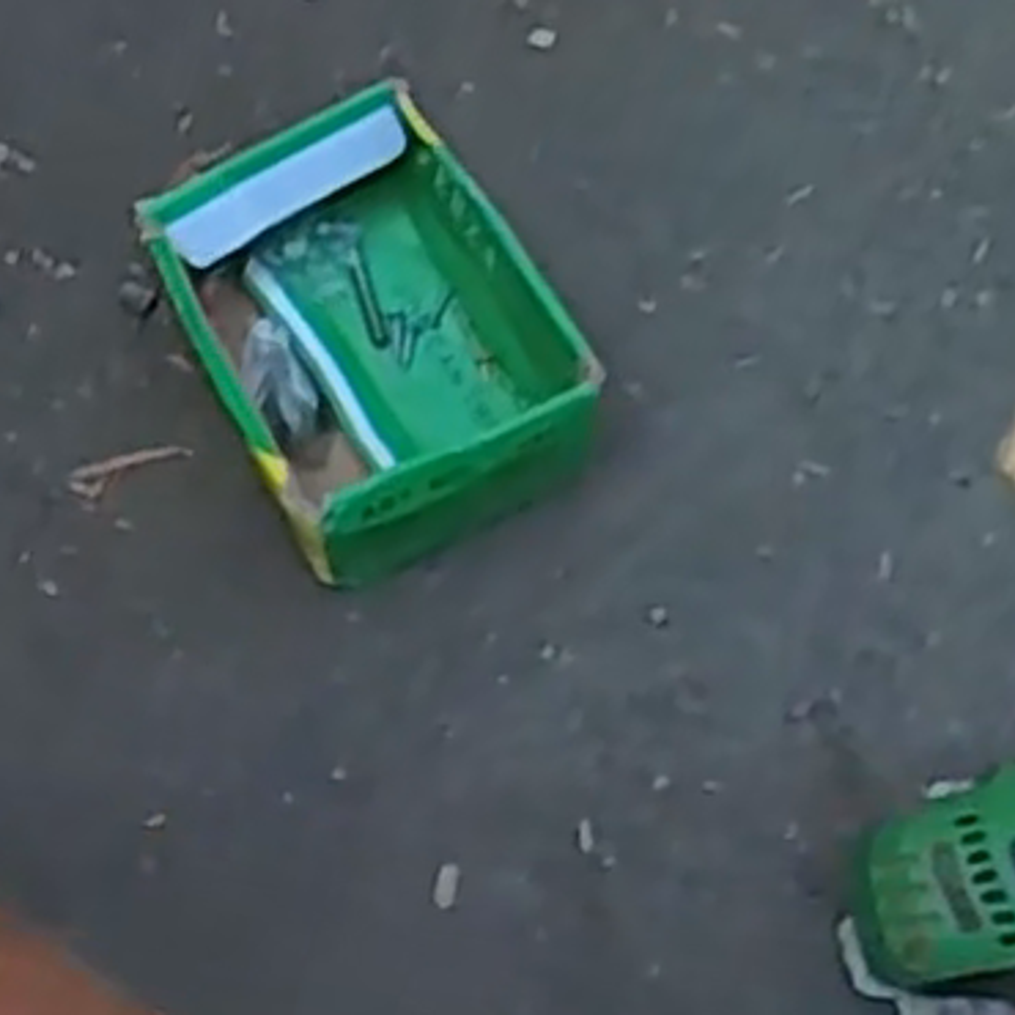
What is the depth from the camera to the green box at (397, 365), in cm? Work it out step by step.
Edge pixels: (282, 131), (481, 526)
Real size across the view ≈ 14.4 cm
Size in pixels = √((481 − 282)² + (526 − 131)²) = 442 px
Focal length ≈ 1850 px
Distance = focal length × real size / size in pixels = 1850 × 14.4 / 442 = 60.3 cm
